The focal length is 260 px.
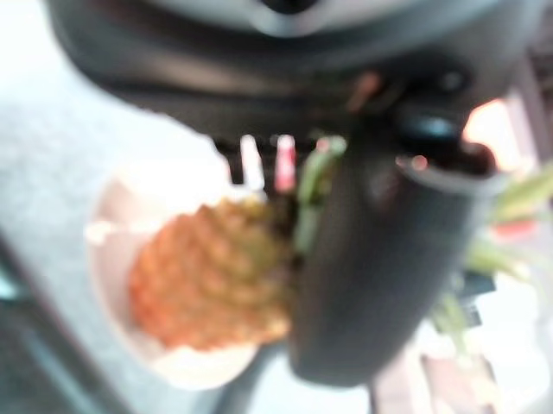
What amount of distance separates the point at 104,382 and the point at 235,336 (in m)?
0.058

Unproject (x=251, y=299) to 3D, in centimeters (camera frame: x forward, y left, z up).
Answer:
(10.5, 1.5, -3.3)

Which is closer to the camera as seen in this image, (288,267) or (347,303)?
(347,303)

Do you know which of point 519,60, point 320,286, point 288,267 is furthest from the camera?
point 288,267

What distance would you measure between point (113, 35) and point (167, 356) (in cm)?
13.4

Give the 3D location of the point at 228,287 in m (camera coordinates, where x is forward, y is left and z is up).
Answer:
(0.106, 0.025, -0.028)

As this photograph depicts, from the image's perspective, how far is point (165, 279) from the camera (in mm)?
114

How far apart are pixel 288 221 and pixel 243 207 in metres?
0.020

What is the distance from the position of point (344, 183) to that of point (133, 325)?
11.7cm

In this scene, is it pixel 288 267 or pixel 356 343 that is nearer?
pixel 356 343

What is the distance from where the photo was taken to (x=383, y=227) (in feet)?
0.176

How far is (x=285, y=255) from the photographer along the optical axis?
0.104 m

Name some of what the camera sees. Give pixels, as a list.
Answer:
- pineapple (203, 285)

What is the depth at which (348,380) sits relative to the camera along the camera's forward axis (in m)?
0.085

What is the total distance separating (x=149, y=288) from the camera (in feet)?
0.386

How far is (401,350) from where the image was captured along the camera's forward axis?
0.075 metres

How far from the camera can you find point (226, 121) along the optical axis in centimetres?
6.1

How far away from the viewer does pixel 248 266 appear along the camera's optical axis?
104 mm
